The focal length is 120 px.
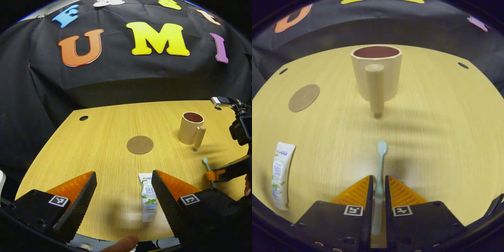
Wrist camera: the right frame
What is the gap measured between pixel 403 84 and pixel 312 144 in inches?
9.21

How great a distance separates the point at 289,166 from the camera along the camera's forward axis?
0.148 metres

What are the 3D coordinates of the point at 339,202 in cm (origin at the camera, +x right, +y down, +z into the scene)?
(-3.5, 7.7, 7.3)

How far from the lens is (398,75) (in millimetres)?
173

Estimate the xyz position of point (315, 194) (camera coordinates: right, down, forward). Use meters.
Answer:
(-0.103, 0.126, 0.129)

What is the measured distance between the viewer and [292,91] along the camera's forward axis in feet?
0.818

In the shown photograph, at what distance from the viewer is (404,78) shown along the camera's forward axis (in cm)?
24.6

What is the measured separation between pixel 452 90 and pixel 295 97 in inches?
16.30

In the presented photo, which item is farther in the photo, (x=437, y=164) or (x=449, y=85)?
(x=449, y=85)

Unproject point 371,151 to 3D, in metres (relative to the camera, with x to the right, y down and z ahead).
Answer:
(-0.010, 0.044, 0.165)

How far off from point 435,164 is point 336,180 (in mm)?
155

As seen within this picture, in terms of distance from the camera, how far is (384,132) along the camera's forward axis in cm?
18.0

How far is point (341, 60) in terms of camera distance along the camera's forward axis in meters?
0.316

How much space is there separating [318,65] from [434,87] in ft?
1.283

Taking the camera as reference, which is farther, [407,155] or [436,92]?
[436,92]

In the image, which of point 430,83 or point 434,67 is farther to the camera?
point 434,67

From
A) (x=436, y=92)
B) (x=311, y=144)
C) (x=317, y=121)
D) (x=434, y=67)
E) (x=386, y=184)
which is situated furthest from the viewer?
(x=434, y=67)

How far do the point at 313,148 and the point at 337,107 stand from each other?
0.318 feet

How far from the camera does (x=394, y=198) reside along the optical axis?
0.084 meters

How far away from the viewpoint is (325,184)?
13.9cm

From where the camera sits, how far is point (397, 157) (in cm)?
15.9

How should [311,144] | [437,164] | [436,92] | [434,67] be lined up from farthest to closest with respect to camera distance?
[434,67] > [436,92] > [311,144] > [437,164]

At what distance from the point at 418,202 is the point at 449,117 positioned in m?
0.186
